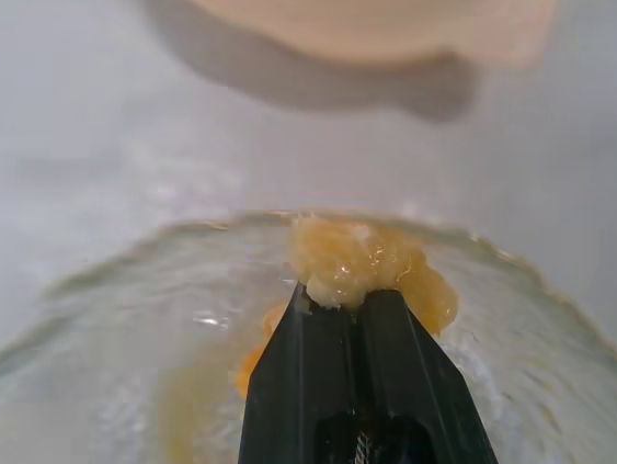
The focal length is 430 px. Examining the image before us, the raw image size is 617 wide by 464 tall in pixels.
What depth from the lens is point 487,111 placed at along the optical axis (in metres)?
0.132

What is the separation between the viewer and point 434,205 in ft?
0.441

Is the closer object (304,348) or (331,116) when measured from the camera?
(304,348)

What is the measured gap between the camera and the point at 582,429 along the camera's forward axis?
129mm

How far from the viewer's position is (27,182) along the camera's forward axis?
145 millimetres

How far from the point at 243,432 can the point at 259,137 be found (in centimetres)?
9.9

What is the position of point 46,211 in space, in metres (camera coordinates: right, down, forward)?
(-0.089, -0.007, 0.144)

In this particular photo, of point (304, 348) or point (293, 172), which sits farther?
point (293, 172)

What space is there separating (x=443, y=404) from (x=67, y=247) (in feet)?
0.431

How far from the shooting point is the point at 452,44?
129mm

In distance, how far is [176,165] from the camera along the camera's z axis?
0.141 m

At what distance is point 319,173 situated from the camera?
0.454ft

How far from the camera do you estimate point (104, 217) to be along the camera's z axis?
0.468ft

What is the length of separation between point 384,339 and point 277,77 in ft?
0.315

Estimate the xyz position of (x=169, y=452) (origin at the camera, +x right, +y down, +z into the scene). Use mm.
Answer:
(-48, 76, 145)

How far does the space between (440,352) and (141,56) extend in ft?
0.424

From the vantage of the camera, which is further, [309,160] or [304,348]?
[309,160]

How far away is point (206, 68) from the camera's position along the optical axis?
5.48 inches

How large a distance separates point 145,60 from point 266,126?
4.6 centimetres

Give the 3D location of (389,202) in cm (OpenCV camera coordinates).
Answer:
(2.5, -0.9, 13.6)

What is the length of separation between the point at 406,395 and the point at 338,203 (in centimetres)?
8.3
